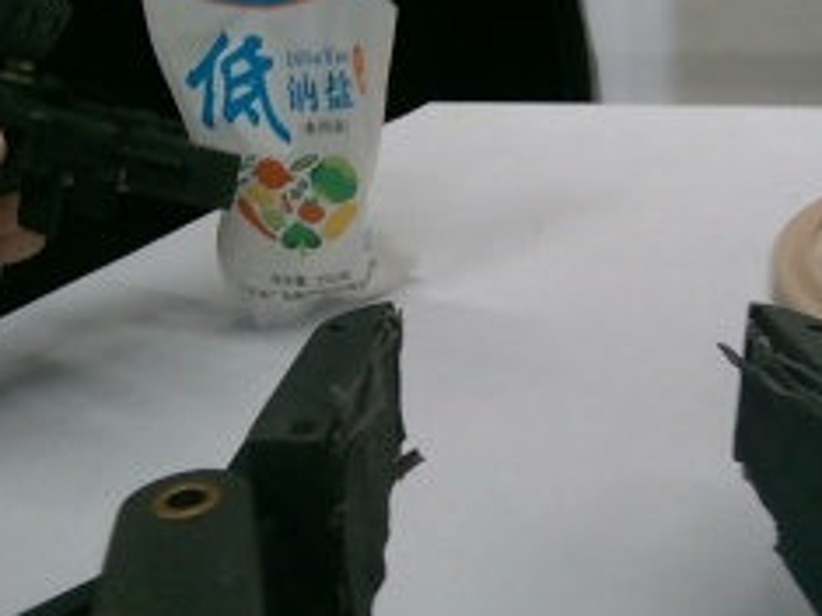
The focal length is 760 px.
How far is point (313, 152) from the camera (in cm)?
30.5
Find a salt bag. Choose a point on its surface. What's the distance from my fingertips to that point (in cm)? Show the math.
Where the fingertips would meet: at (566, 362), depth ≈ 11.2 cm
Salt bag: at (267, 12), depth ≈ 29.2 cm
Forward = object depth - fingertip depth = 29.2 - 11.2 = 18.0 cm
Right of the fingertips ≈ -10.1 cm
Down from the fingertips ≈ -12.4 cm
Straight-line distance = sqrt(forward^2 + right^2 + down^2) = sqrt(18.0^2 + (-10.1)^2 + (-12.4)^2) = 24.1 cm
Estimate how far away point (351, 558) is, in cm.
7.6
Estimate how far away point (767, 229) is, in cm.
35.0
